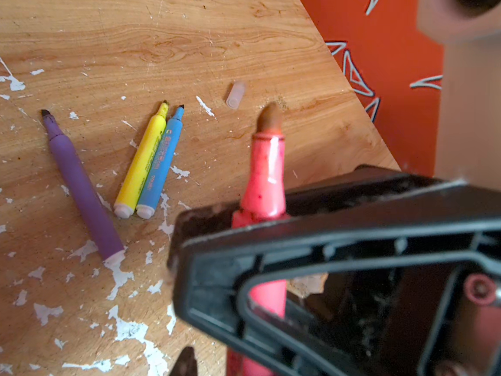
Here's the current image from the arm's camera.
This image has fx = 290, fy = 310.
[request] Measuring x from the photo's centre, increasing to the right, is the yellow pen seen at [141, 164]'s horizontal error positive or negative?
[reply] negative
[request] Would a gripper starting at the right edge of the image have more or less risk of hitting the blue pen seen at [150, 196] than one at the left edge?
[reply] less
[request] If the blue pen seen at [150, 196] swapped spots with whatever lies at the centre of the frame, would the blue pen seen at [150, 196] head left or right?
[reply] right
